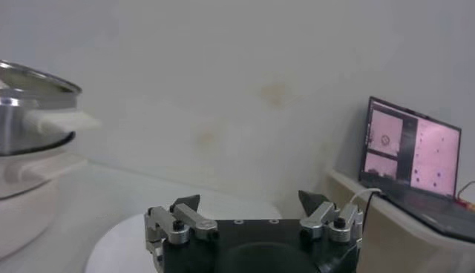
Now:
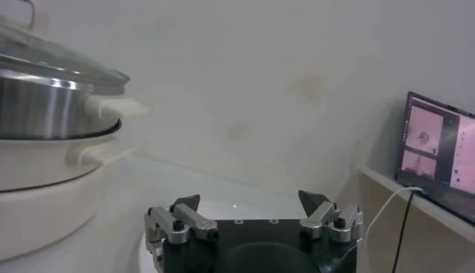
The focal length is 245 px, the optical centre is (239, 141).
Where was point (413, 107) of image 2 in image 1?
[374, 111]
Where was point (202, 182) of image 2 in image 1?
[170, 190]
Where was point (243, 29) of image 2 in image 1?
[208, 38]
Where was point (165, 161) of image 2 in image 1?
[134, 170]
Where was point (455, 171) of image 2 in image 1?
[415, 171]
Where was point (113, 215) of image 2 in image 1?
[69, 228]
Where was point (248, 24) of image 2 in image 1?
[212, 34]
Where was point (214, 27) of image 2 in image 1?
[179, 37]
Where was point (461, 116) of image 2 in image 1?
[419, 119]
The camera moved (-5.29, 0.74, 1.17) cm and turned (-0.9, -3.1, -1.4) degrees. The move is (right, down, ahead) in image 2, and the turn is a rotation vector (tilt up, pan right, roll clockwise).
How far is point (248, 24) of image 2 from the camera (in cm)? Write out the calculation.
Same point in image 1: (212, 34)
Lens distortion: small
Corrected for the turn = (212, 34) rotated by (0.9, 3.1, 1.4) degrees = (228, 29)
Parallax in x = 228 - 248 = -20 px
Pixels from centre = 228 - 239 = -11 px
Depth = (focal length · move right - pixels from centre · move ahead) / parallax = (245 · (-5.29) - (-11) · 1.17) / (-20) = (-1296.05 - (-12.87)) / (-20) = -1283.18 / (-20) = 64.2 cm
